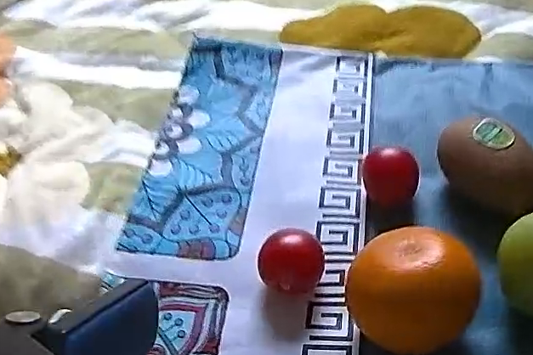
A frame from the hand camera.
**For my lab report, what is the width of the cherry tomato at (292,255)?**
Approximately 31 millimeters.

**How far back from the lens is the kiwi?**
Approximately 321 millimeters.

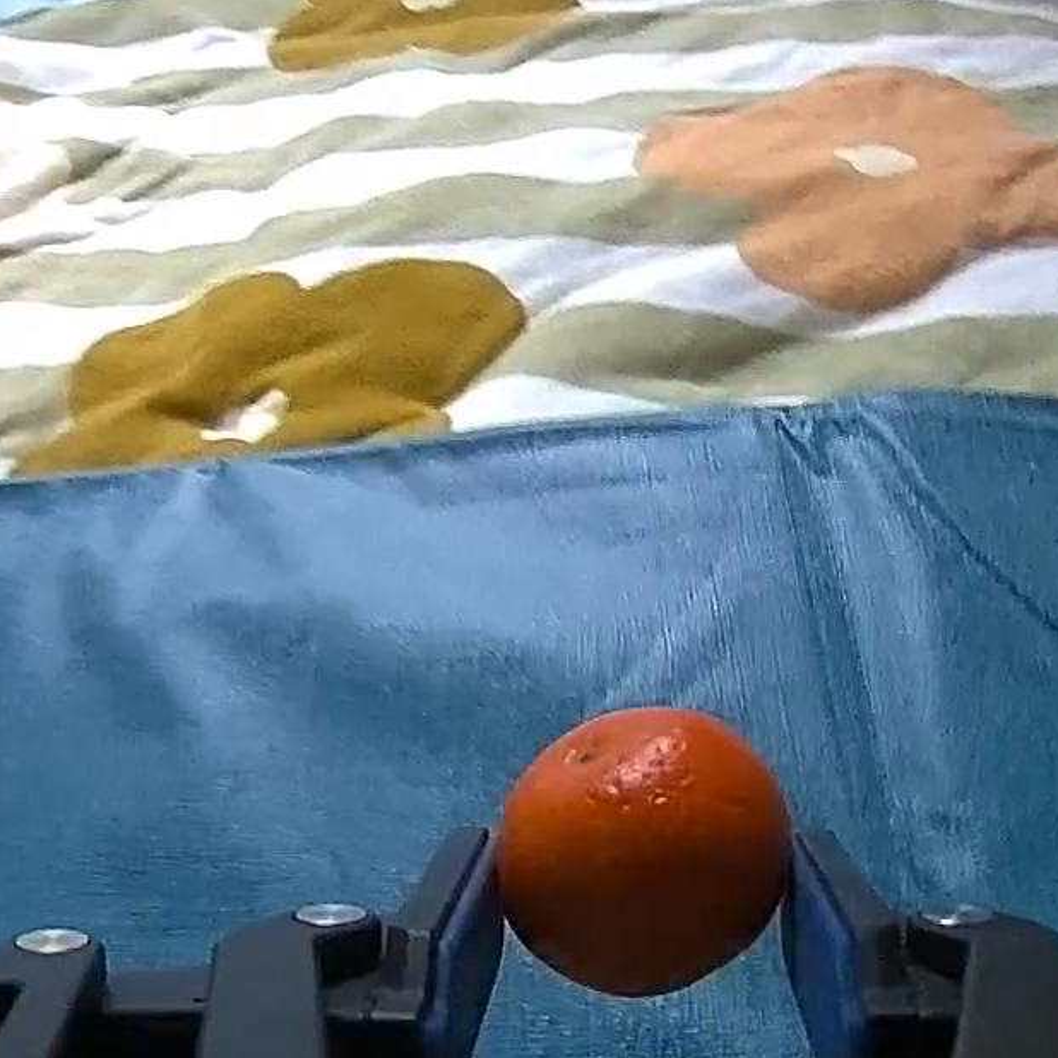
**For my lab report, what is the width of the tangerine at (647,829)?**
Approximately 31 millimeters.

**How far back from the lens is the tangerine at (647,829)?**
Approximately 125 millimeters.

